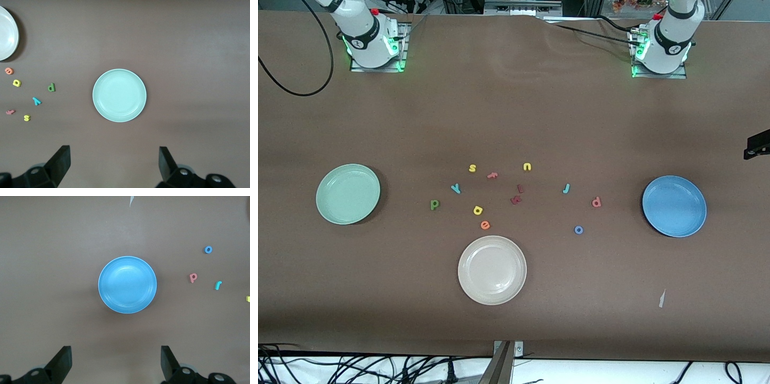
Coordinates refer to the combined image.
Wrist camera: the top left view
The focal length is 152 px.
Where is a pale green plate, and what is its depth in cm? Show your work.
Pixel: (119, 95)
Endpoints: (92, 95), (146, 95)
Size in the image = 146 - 92 = 54 px
Physical size ≈ 19.9 cm
Distance = focal length × physical size / size in the image = 152 × 19.9 / 54 = 56.0 cm
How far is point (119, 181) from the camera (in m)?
0.637
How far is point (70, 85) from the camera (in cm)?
58.1
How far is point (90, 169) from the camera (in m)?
0.635
